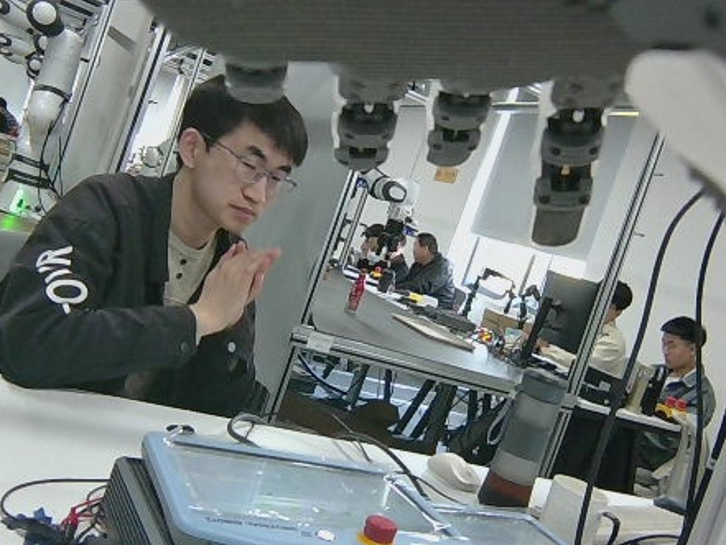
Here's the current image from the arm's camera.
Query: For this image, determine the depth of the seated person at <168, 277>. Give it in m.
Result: 1.182 meters
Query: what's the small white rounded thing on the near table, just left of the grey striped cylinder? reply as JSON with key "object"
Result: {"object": "computer mouse"}
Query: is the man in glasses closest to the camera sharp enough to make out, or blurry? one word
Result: Sharp
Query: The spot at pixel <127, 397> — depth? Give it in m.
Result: 1.150 meters
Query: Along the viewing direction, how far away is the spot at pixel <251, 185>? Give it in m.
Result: 1.126 meters
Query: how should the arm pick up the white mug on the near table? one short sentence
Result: Approach slowly, grip it gently by the handle or body, and keep it upright in case there's liquid inside.
